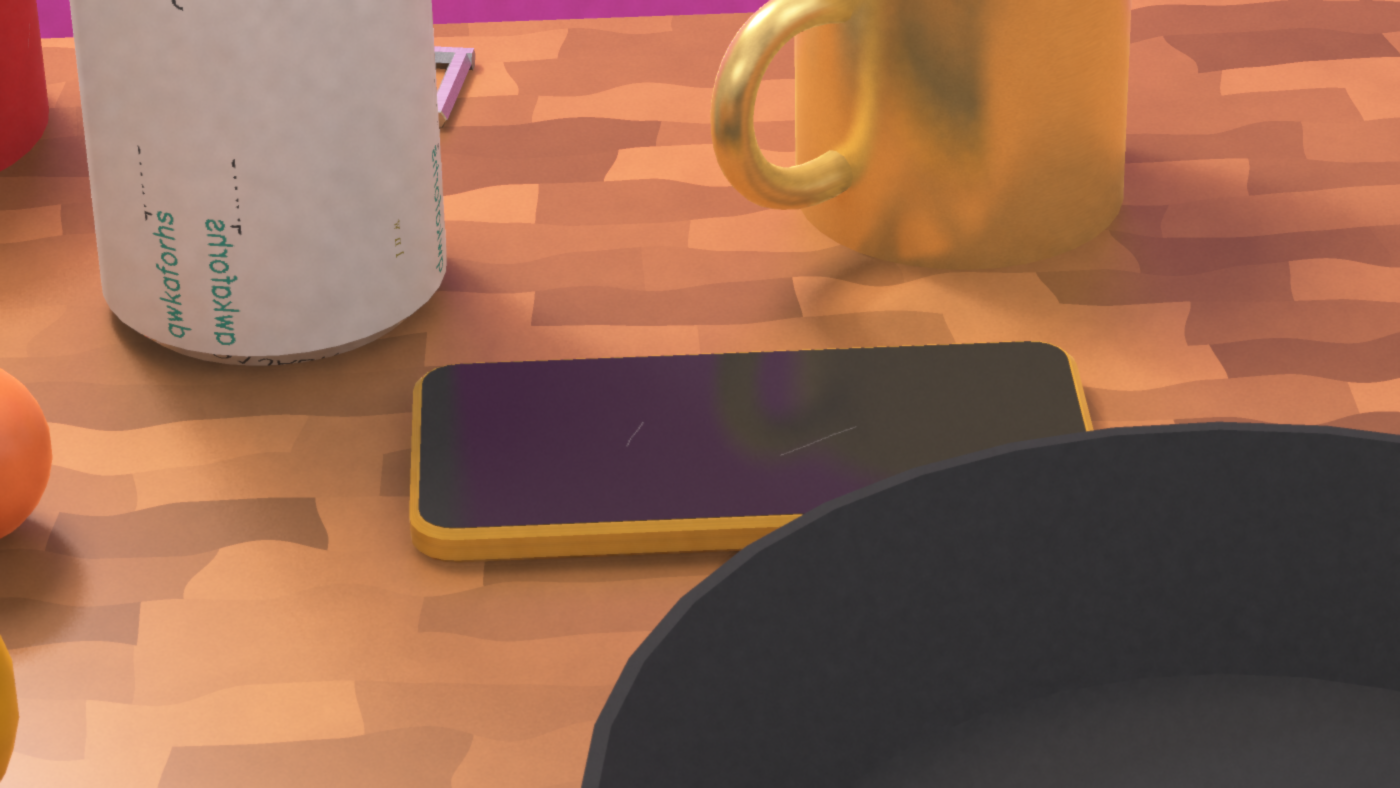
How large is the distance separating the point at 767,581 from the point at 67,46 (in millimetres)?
364

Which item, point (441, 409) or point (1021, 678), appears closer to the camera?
point (1021, 678)

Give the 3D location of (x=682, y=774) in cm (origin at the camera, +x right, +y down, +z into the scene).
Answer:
(-0.3, 6.8, 69.7)

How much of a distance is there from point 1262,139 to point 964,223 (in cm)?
10.0

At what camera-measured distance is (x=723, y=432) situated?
835mm

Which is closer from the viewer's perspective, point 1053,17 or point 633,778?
point 633,778

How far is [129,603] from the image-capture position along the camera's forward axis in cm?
79.8

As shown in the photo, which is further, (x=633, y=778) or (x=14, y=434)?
(x=14, y=434)

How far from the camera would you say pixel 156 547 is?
0.816 meters

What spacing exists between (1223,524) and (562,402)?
158 mm

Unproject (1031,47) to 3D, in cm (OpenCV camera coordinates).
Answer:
(7.5, -7.8, 88.3)

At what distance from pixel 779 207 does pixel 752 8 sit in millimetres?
302

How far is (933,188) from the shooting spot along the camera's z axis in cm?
90.0

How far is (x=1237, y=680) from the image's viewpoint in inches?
29.94

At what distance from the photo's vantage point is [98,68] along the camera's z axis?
2.790 ft

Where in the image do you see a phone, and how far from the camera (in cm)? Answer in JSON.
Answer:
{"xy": [704, 441], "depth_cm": 83.2}

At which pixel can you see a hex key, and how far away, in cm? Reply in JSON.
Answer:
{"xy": [452, 76], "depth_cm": 99.0}

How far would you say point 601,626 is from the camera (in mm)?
788

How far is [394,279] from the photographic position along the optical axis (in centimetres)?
87.6
